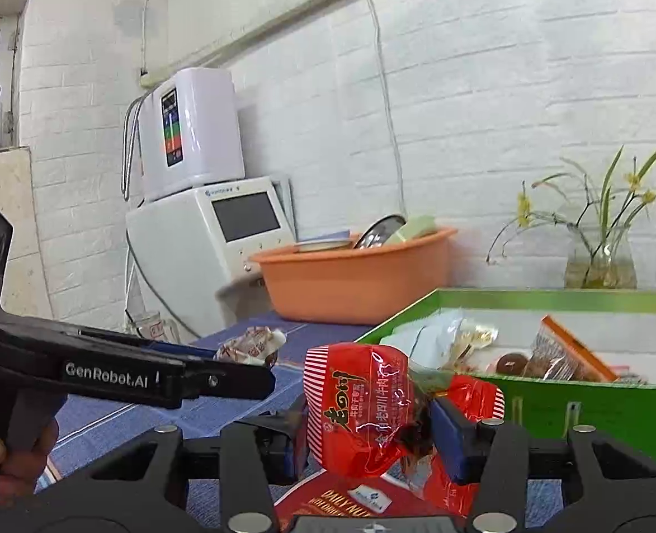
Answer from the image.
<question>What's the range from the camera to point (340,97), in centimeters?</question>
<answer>about 85.3 cm</answer>
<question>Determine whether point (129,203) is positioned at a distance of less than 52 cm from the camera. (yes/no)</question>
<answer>no</answer>
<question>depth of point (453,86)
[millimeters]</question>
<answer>about 691 mm</answer>
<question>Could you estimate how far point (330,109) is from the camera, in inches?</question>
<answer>about 34.5 in</answer>
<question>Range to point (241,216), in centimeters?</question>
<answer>about 90.0 cm</answer>
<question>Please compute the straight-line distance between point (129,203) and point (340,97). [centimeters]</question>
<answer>about 70.7 cm</answer>
